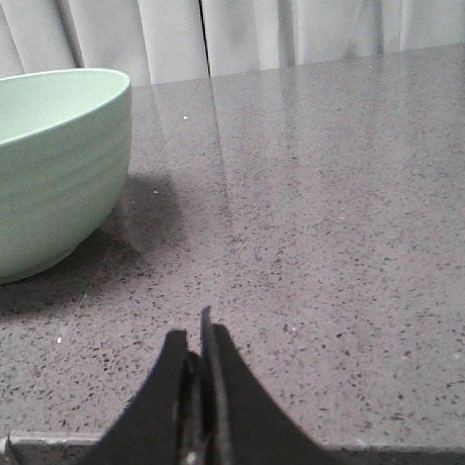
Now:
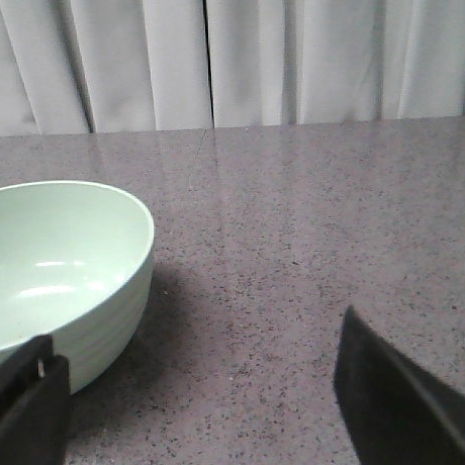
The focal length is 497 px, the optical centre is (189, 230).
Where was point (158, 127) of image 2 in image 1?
[152, 79]
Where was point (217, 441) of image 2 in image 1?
[208, 293]
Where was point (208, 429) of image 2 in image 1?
[198, 285]
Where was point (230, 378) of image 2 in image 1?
[223, 246]
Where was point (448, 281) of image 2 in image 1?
[461, 153]
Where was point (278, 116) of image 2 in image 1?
[276, 58]
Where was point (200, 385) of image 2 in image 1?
[191, 254]
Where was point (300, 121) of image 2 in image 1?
[299, 62]
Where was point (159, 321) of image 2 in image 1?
[148, 212]
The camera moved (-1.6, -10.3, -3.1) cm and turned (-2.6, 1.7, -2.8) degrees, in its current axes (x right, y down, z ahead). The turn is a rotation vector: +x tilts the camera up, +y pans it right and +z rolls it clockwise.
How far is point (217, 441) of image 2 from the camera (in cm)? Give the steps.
In image 1: (208, 293)
Lens distortion: small
Corrected for the turn = (208, 293) rotated by (2.6, -1.7, 2.8) degrees = (191, 271)
Parallax in y = 271 − 441 = -170 px
Pixels from centre = 271 − 230 = 41 px
Depth = (focal length × move down − pixels from centre × move ahead) / parallax = (497 × (-10.3) − 41 × (-3.1)) / (-170) = (-5119.1 − (-127.1)) / (-170) = -4992 / (-170) = 29.4 cm
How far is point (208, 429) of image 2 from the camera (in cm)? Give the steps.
In image 1: (198, 285)
Lens distortion: small
Corrected for the turn = (198, 285) rotated by (2.6, -1.7, 2.8) degrees = (181, 262)
Parallax in y = 262 − 429 = -167 px
Pixels from centre = 262 − 230 = 32 px
Depth = (focal length × move down − pixels from centre × move ahead) / parallax = (497 × (-10.3) − 32 × (-3.1)) / (-167) = (-5119.1 − (-99.2)) / (-167) = -5019.9 / (-167) = 30.1 cm
